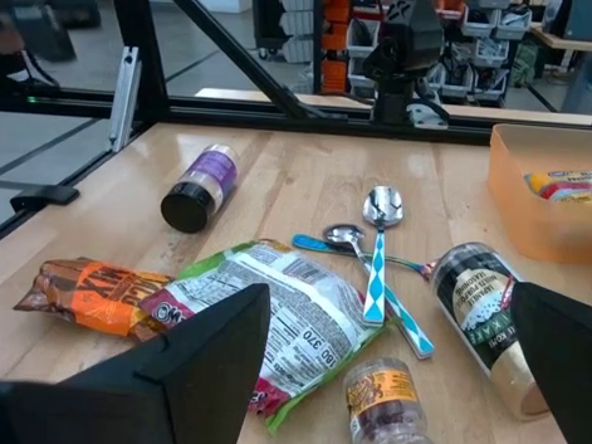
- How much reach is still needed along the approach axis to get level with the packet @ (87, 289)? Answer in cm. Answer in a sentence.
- The forward offset of the packet @ (87, 289) from the gripper's fingertips along the gripper's axis is 15.7 cm.
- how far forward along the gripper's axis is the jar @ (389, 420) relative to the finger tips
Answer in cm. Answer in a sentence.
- Counting only the direction the gripper points, the jar @ (389, 420) is ahead of the jaw tips by 6.3 cm.
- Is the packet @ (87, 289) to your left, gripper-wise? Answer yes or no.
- Yes.
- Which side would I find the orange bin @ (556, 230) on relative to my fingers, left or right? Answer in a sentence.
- The side of the gripper that the orange bin @ (556, 230) is on is the right.
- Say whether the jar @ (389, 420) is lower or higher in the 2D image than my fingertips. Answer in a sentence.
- In the 2D image, the jar @ (389, 420) appears lower than the fingertips.
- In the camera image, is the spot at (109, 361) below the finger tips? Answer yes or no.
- Yes.
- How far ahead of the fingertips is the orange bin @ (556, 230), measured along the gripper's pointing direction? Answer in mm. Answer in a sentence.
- To be level with the orange bin @ (556, 230), the gripper must still advance 239 mm.
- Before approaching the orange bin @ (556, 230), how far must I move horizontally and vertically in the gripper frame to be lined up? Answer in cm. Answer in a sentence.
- The in-plane displacement from the gripper axis to the orange bin @ (556, 230) amounts to 17.1 cm to the right and 7.2 cm down.
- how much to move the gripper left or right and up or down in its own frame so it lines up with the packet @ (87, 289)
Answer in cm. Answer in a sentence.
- In gripper coordinates, pointing the fingers straight at the packet @ (87, 289) calls for a shift of 19.8 cm to the left and 8.6 cm down.
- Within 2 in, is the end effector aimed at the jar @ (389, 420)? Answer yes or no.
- No.
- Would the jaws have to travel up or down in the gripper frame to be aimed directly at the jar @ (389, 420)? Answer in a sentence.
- In the gripper's own frame, pointing straight at the jar @ (389, 420) requires the gripper to move down.
